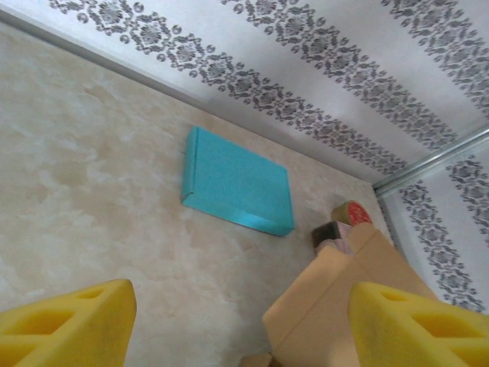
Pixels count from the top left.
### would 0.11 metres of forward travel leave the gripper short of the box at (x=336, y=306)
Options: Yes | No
Yes

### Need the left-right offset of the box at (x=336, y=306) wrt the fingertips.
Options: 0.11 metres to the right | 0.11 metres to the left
0.11 metres to the right

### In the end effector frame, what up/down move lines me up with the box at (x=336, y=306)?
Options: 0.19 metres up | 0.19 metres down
0.19 metres down

